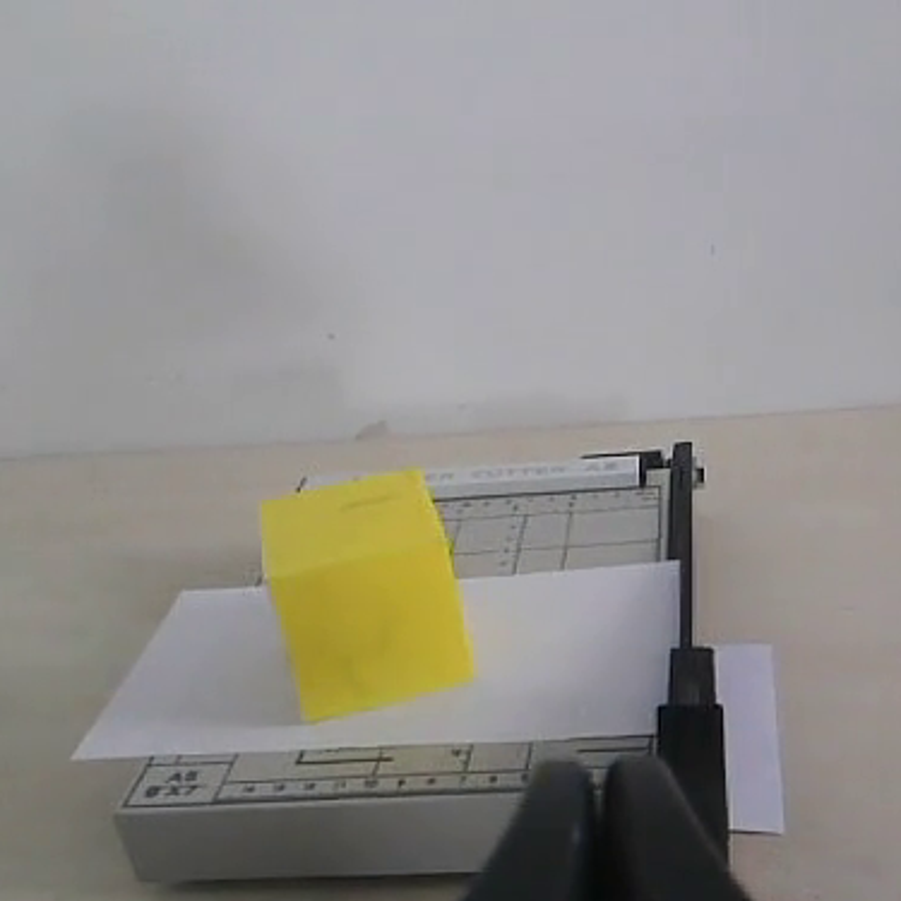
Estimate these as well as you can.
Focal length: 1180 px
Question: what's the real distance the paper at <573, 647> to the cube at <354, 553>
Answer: ~92 millimetres.

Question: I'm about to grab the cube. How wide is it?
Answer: ~60 millimetres.

